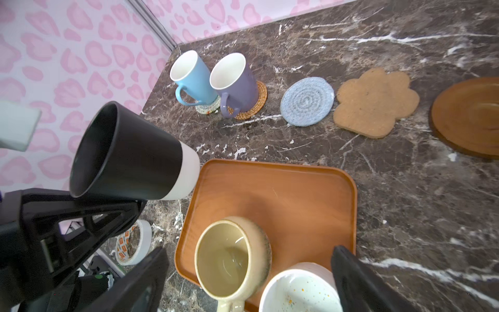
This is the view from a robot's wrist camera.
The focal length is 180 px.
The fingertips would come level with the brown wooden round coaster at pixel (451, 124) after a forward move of 6.5 in.
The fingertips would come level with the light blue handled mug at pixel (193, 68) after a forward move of 14.7 in.
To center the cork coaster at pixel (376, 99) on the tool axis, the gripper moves 8.7 in to the right and 1.4 in up.
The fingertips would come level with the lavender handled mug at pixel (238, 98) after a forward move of 12.6 in.
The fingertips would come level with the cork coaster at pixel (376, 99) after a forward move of 9.4 in.
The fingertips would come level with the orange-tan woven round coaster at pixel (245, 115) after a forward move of 13.7 in.
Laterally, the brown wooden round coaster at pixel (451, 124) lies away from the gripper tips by 11.0 in to the right.
